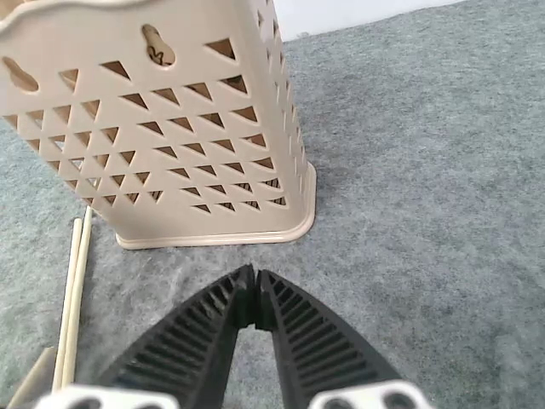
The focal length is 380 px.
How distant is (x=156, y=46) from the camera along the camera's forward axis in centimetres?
15.4

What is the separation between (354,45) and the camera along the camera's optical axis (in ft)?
1.18

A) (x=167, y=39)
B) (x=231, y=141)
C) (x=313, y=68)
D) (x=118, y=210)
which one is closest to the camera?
(x=167, y=39)

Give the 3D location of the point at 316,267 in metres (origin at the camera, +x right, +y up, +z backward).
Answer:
(0.020, -0.036, -0.223)

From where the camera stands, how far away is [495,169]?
23.6cm

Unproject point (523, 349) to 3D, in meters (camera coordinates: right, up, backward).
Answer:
(0.109, -0.065, -0.173)

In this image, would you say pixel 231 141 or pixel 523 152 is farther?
pixel 523 152

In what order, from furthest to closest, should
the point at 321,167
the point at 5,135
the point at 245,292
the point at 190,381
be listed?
the point at 5,135, the point at 321,167, the point at 245,292, the point at 190,381

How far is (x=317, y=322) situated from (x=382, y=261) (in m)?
0.12

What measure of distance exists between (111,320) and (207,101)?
0.15 m

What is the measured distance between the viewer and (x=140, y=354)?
8.8 cm

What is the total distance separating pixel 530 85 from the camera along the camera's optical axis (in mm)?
275

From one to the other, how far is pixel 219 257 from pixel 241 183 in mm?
59

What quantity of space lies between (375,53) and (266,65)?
0.701ft

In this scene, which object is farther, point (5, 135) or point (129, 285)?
point (5, 135)

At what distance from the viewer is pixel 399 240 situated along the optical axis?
221 mm

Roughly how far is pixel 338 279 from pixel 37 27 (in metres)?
0.18

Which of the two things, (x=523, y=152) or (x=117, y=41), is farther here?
(x=523, y=152)

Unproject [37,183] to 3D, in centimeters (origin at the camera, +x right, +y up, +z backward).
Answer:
(-21.1, 1.9, -33.3)

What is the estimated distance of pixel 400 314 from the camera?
19.6cm

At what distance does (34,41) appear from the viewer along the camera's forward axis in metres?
0.15

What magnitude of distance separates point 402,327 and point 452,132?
0.14 m

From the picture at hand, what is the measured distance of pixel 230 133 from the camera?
0.18 metres
